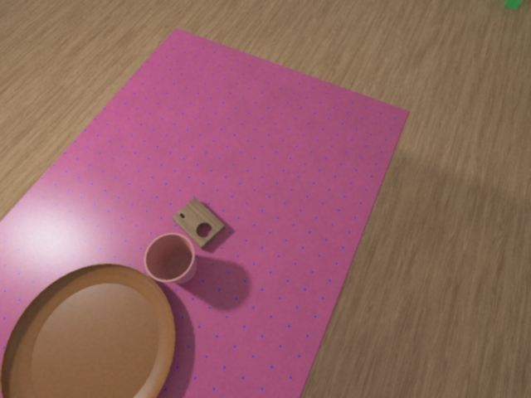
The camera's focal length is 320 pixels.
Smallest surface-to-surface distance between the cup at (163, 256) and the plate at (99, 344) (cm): 1.4
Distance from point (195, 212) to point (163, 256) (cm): 9.7
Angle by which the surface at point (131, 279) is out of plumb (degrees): 66
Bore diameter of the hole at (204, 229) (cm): 2.9
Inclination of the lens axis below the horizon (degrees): 65
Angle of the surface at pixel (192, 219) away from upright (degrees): 90
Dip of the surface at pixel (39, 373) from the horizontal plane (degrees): 0
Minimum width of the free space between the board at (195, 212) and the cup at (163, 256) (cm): 1.7
